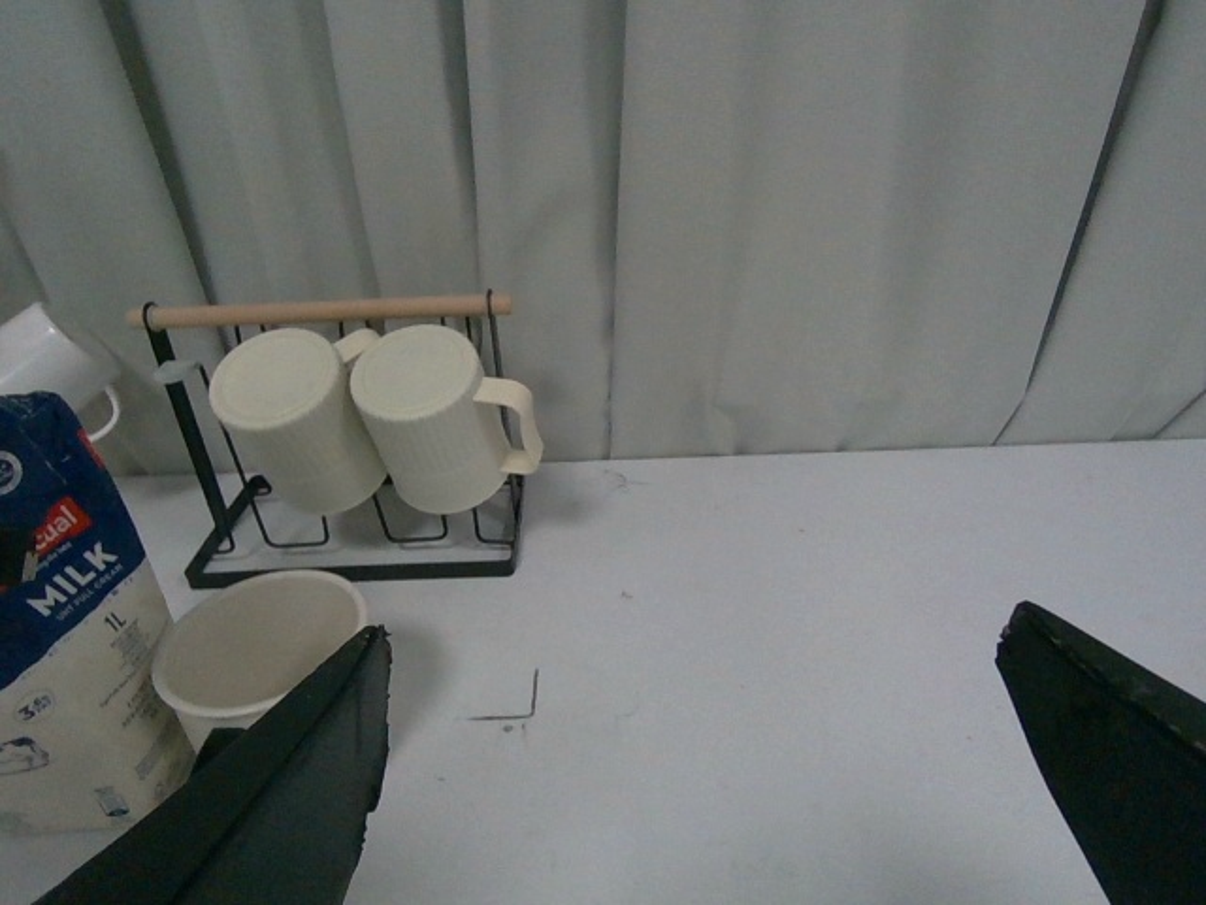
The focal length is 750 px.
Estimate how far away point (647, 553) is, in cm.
53.8
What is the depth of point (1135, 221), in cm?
51.4
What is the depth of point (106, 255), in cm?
51.1
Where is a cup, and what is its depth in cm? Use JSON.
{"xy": [236, 655], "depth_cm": 38.8}
